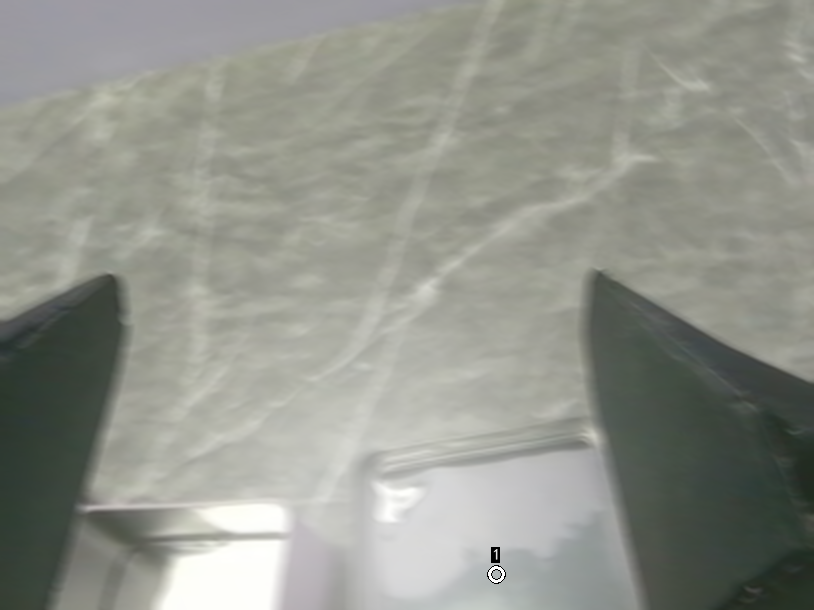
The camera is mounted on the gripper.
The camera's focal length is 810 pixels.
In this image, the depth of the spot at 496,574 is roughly 13.4 in.
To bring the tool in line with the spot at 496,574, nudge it right.
